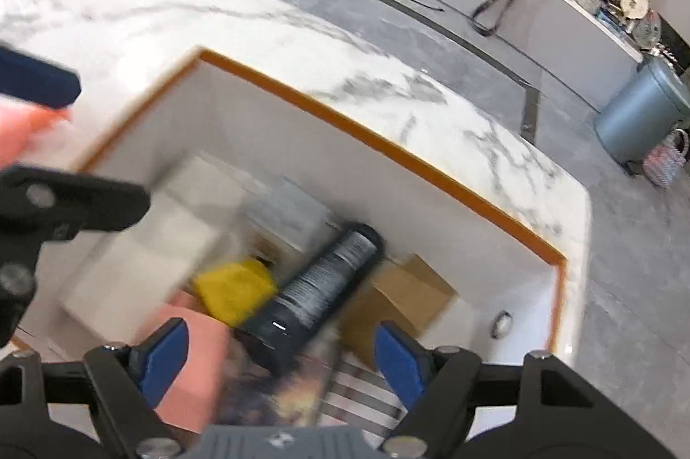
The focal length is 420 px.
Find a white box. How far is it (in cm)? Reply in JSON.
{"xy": [161, 243], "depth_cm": 26.2}
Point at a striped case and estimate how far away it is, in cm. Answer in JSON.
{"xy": [362, 399], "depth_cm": 26.6}
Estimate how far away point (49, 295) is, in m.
0.228
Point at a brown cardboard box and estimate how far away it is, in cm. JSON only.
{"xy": [407, 298], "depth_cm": 24.6}
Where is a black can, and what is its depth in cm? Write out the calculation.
Location: (318, 288)
Endpoints: (290, 276), (337, 316)
Span in pixels = √((337 - 290)² + (316 - 276)²) = 62 px
Real span ≈ 4.1 cm
Depth = focal length × real span / span in pixels = 420 × 4.1 / 62 = 27.8 cm
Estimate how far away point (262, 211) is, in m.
0.273
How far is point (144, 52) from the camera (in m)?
0.380
